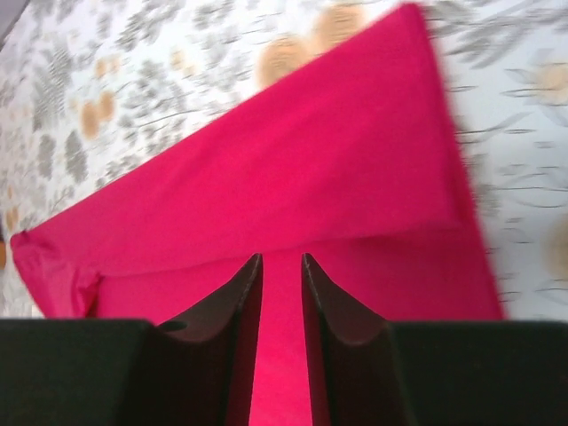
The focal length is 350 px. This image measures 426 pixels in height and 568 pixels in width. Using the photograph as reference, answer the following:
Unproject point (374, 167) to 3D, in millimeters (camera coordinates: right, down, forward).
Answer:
(47, -26, 180)

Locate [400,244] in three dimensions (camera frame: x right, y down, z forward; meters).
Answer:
(0.059, 0.014, 0.178)

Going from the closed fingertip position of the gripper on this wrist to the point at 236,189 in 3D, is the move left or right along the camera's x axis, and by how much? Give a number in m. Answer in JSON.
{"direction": "left", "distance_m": 0.032}

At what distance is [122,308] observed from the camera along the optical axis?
1.215 ft

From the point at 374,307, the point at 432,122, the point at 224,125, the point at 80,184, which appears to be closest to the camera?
the point at 432,122

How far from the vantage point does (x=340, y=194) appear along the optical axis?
194 millimetres

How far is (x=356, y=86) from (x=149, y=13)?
20.7 centimetres

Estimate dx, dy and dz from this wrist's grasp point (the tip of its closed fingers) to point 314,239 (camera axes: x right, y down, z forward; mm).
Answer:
(19, -6, 58)

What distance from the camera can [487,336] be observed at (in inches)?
1.28

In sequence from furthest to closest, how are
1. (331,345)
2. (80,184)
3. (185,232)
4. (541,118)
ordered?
1. (80,184)
2. (185,232)
3. (541,118)
4. (331,345)

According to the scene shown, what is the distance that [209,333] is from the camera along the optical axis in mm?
68

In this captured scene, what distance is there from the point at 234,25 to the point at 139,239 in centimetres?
20.2

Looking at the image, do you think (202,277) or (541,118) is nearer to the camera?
(541,118)

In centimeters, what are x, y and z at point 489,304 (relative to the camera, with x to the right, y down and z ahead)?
(9.3, 4.0, 15.7)

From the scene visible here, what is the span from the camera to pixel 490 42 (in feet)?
0.48

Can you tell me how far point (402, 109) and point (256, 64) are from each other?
4.08 inches

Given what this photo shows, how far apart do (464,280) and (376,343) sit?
0.466ft

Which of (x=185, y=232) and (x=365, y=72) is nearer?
(x=365, y=72)

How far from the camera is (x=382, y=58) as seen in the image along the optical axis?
0.17m

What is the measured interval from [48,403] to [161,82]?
0.30 metres

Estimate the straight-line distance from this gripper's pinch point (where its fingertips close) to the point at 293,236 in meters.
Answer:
0.07

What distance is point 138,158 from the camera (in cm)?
32.2

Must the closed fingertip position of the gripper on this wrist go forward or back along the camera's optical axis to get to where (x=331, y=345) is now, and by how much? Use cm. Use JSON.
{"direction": "back", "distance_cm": 8.5}

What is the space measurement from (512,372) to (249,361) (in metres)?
0.09

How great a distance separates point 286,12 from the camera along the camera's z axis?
205 mm

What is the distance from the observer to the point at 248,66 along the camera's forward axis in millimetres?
228

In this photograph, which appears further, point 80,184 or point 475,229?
point 80,184
